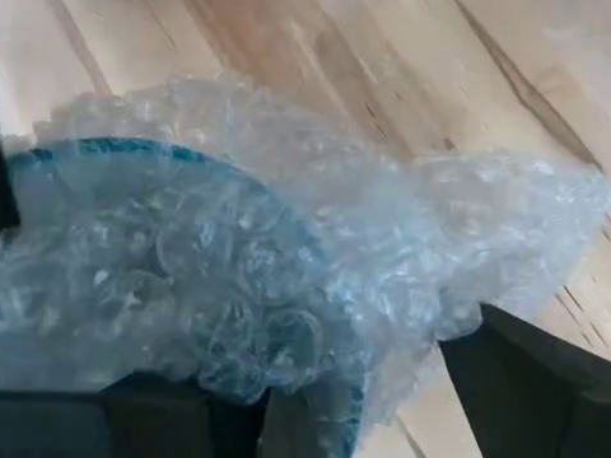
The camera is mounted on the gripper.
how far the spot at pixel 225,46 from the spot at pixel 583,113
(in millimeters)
approx 144 mm

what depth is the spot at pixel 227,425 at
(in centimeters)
It's 6.4 cm away.

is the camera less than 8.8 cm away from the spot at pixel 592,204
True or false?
false

